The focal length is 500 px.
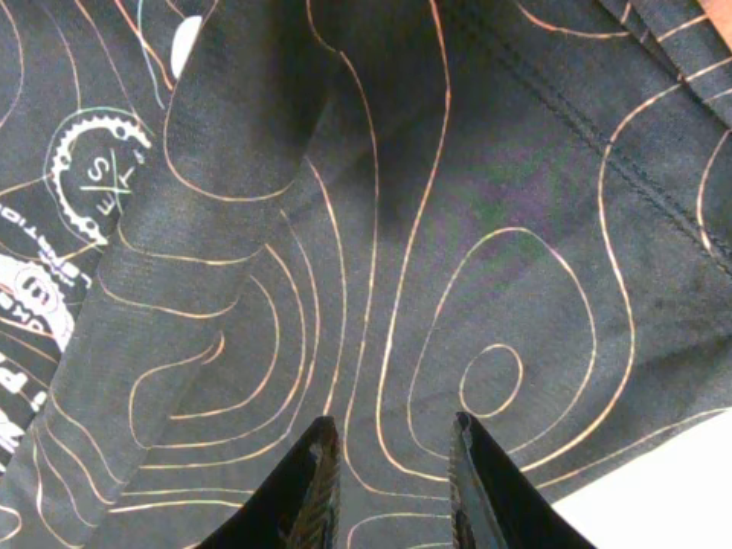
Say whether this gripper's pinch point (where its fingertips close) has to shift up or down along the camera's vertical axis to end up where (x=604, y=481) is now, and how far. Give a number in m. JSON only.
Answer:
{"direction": "down", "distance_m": 0.028}

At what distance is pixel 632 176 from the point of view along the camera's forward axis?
0.355 ft

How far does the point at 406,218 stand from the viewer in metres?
0.124

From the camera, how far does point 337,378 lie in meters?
0.151

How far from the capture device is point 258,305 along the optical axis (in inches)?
5.86

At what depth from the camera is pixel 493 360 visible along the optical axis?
13.6 centimetres

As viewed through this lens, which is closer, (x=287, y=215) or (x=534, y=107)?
(x=534, y=107)

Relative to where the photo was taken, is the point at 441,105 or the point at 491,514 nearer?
the point at 491,514

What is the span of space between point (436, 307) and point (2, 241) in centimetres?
13.8

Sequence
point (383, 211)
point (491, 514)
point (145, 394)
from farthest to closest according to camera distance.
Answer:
point (145, 394) > point (383, 211) > point (491, 514)

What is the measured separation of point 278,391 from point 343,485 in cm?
4.3

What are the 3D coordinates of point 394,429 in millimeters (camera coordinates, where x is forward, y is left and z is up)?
(156, -9, -49)

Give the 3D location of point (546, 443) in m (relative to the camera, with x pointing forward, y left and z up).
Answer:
(0.144, -0.054, -0.050)

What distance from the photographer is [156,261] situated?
14.5cm

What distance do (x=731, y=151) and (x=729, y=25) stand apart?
0.025 metres

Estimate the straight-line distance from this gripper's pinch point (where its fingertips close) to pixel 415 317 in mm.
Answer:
48

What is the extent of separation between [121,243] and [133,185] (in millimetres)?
18

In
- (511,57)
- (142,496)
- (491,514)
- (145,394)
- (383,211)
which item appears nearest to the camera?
(491,514)

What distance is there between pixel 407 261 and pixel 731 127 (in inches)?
3.05

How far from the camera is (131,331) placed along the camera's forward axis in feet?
0.522

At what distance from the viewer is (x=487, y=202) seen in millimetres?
118

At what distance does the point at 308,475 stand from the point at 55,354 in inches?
5.66

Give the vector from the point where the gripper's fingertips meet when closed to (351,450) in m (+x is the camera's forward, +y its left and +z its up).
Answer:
(0.068, 0.009, -0.023)

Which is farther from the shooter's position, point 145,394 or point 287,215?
point 145,394

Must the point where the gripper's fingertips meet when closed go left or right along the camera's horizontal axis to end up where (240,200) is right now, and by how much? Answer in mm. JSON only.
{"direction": "left", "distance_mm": 38}

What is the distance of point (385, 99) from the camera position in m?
0.114

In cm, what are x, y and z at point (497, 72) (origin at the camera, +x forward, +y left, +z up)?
(10.5, -2.9, 4.4)
